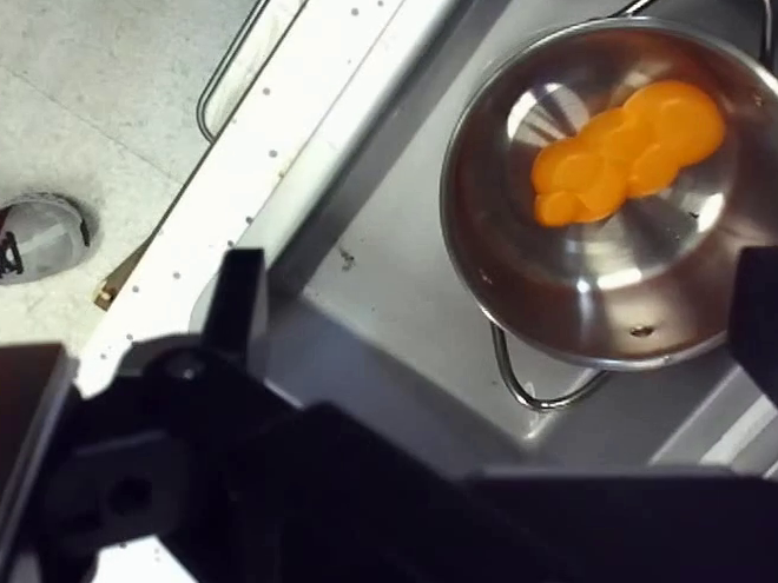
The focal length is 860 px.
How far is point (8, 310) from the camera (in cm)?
102.2
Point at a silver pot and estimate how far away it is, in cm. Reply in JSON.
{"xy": [607, 309], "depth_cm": 34.4}
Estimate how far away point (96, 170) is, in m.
0.943
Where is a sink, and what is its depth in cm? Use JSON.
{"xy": [371, 275], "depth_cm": 39.2}
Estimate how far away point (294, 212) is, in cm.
31.2
